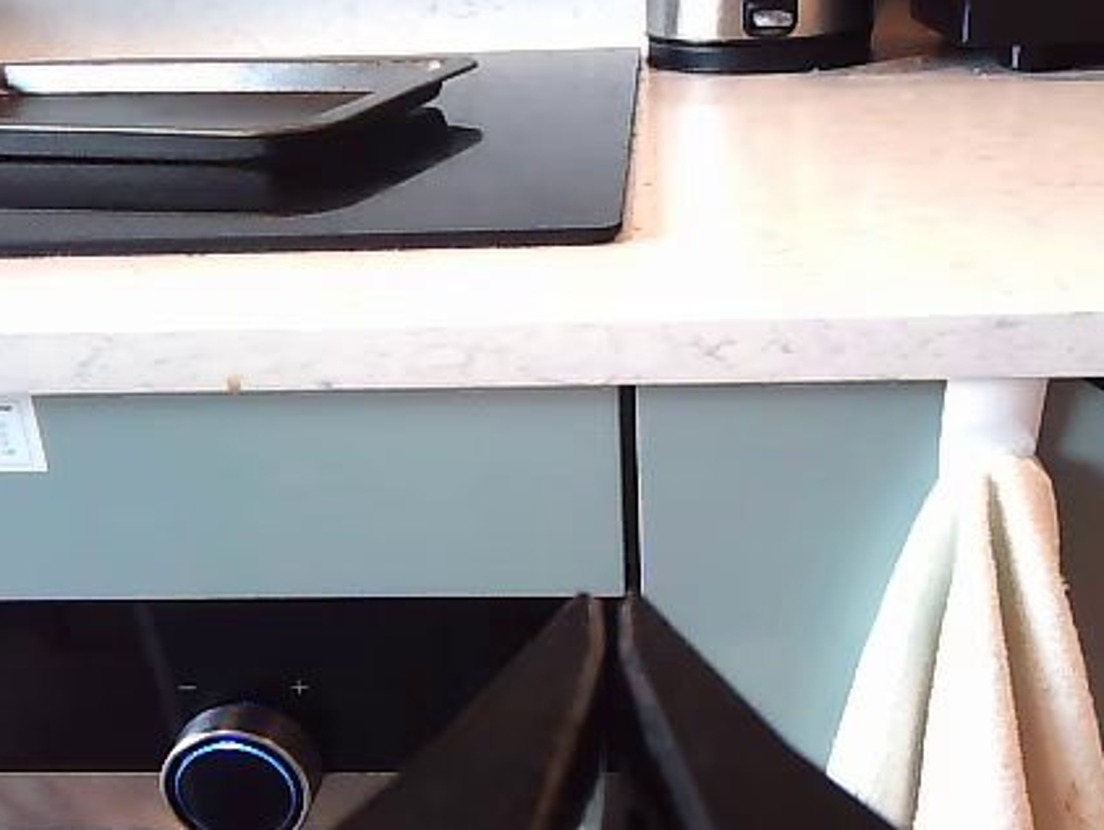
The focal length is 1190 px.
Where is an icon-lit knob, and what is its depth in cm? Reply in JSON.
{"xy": [239, 778], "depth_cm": 40.0}
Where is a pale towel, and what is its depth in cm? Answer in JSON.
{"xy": [966, 739], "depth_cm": 32.4}
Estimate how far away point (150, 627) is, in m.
0.389
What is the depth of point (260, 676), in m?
0.397
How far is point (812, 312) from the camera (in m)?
0.317
